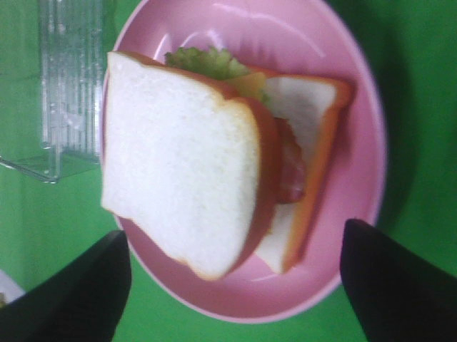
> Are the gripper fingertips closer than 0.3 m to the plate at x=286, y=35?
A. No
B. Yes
B.
